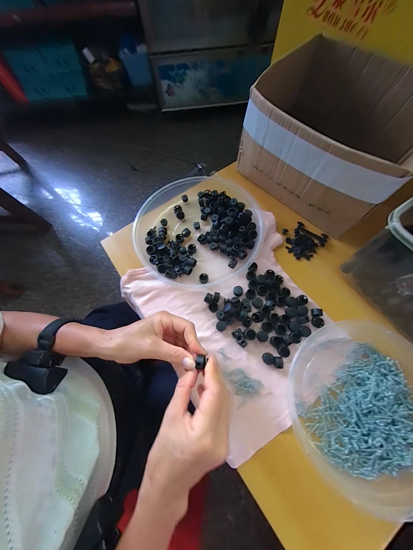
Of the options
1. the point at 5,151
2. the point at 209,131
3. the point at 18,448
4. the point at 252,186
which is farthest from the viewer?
the point at 209,131

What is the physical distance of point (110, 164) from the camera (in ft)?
3.749

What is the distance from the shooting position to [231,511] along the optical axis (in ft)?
2.030

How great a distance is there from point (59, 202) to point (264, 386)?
1360 mm

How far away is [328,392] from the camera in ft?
0.859

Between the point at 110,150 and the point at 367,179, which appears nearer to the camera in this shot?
the point at 367,179

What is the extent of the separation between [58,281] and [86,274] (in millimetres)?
139

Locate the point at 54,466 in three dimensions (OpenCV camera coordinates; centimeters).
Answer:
(-16.5, 20.9, 19.6)

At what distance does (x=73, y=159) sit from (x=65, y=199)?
30.7 centimetres

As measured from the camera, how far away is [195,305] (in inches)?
12.44

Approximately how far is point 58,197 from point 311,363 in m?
1.457

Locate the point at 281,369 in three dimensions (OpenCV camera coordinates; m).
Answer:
(0.115, 0.144, 0.275)

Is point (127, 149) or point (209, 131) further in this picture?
point (209, 131)

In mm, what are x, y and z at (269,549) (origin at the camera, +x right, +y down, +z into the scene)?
(203, 885, 580)

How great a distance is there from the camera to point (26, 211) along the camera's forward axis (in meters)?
0.907

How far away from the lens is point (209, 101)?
3.754 feet

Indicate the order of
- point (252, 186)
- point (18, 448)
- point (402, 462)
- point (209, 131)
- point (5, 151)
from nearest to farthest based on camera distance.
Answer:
point (18, 448) → point (402, 462) → point (252, 186) → point (5, 151) → point (209, 131)

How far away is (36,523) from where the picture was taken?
16.3 cm

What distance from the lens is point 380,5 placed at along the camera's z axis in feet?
0.944

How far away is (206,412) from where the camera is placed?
18.1 centimetres

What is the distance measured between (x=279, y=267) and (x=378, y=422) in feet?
0.803

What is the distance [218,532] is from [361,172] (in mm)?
1072
